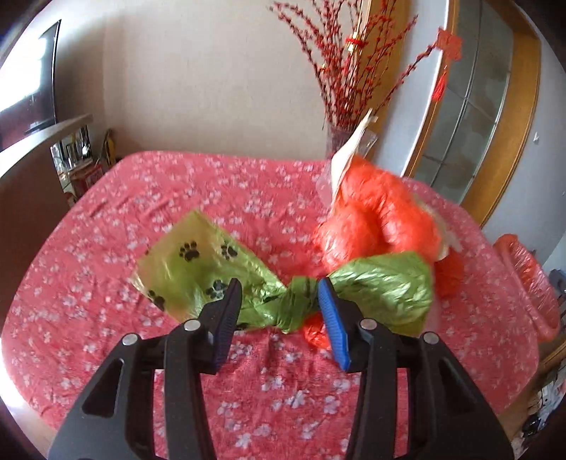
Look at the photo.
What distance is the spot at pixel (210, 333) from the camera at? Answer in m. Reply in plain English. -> The camera sees the spot at pixel (210, 333) at a depth of 0.071 m.
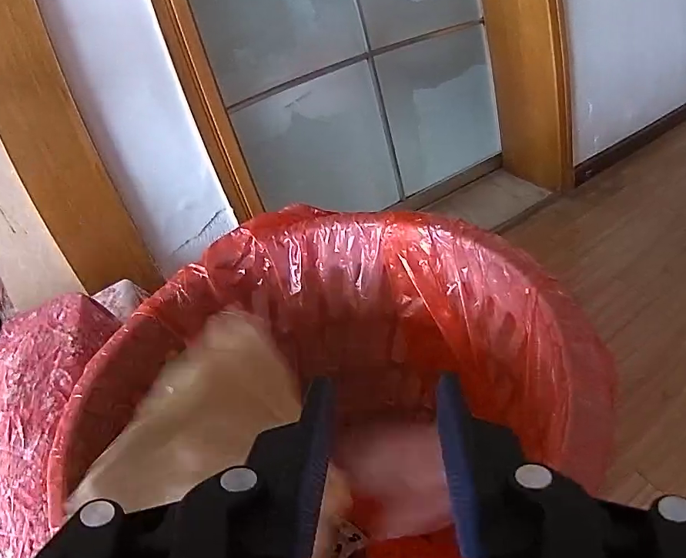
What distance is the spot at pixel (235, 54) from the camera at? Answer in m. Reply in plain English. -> The camera sees the spot at pixel (235, 54) at a depth of 1.106 m.
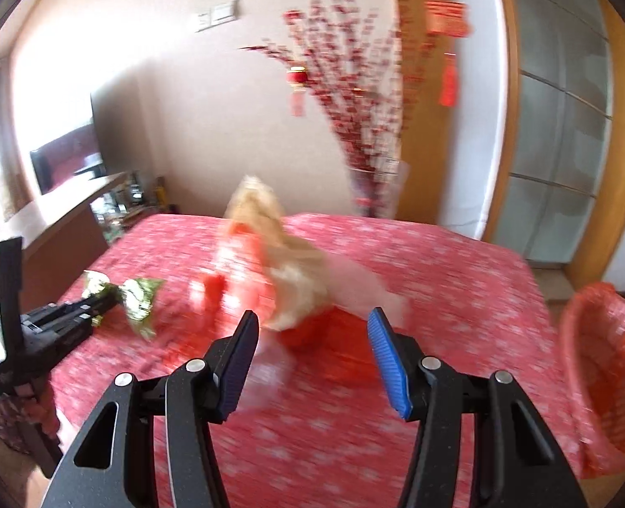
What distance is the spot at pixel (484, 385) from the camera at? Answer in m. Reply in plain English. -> The camera sees the spot at pixel (484, 385) at a depth of 0.066 m.
